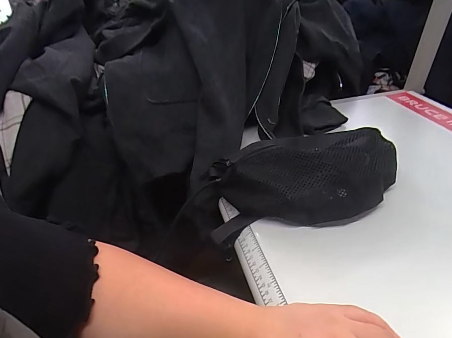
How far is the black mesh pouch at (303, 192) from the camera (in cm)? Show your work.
Edges: (219, 194), (396, 157)
Real size ≈ 24.7 cm
Size in the image = √((396 − 219)² + (194 − 157)²) = 181 px
Focal length ≈ 300 px
Depth = focal length × real size / size in the image = 300 × 24.7 / 181 = 40.9 cm
